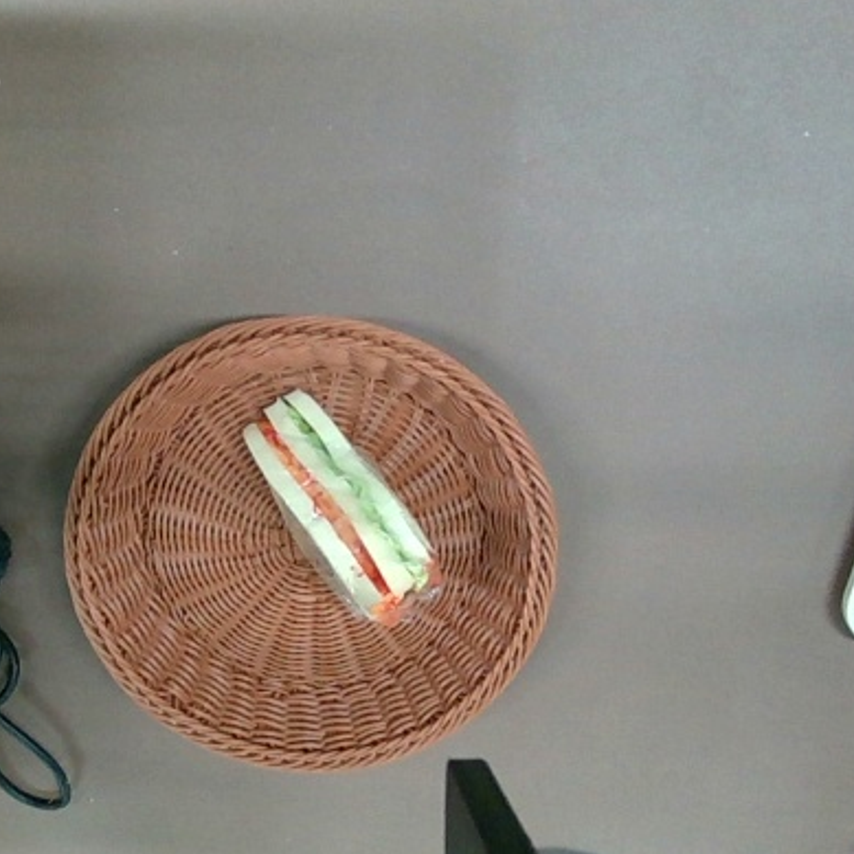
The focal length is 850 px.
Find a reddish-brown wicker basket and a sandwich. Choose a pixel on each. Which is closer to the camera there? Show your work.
Reddish-brown wicker basket: pixel (200, 604), depth ≈ 56.4 cm
Sandwich: pixel (352, 527), depth ≈ 45.2 cm
Comparison: 45.2 < 56.4
Closer: sandwich
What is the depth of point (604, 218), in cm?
50.2
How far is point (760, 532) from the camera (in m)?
0.555
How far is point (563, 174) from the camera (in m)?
0.496
